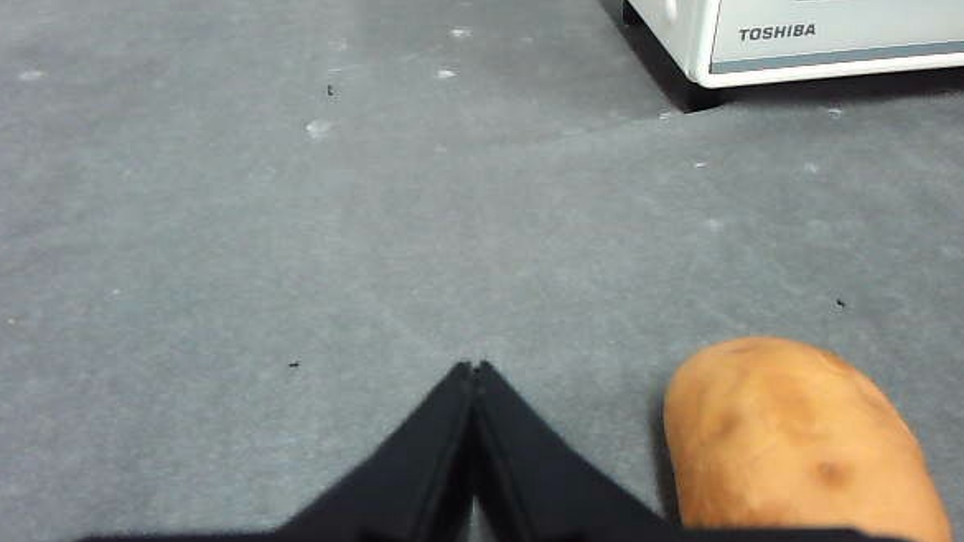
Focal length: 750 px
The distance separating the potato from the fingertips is 101 millimeters.
